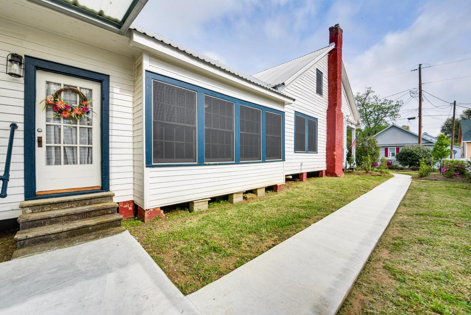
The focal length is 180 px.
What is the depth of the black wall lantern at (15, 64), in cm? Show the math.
Edge pixels: (14, 53), (14, 77)
Real span ≈ 35.7 cm
Span in pixels = 77 - 53 = 24 px
Distance = focal length * real span / span in pixels = 180 * 35.7 / 24 = 267.8 cm
